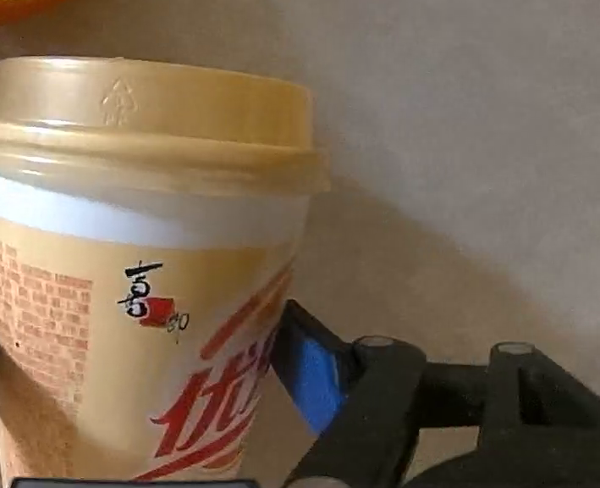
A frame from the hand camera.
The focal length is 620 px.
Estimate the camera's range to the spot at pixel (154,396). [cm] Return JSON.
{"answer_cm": 9.6}

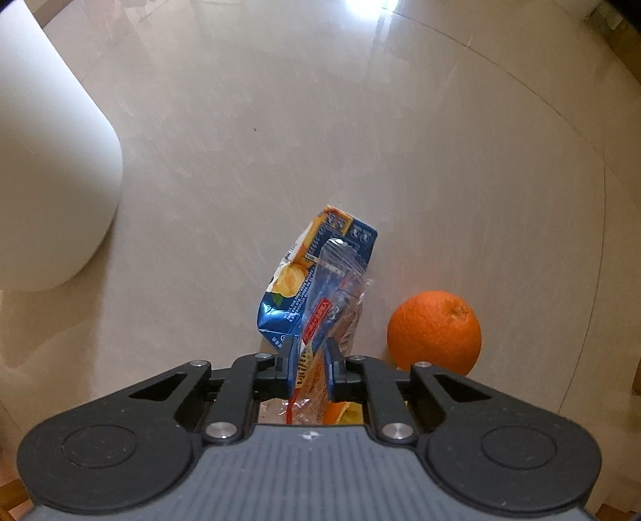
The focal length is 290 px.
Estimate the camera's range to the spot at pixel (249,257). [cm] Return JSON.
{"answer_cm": 23.0}

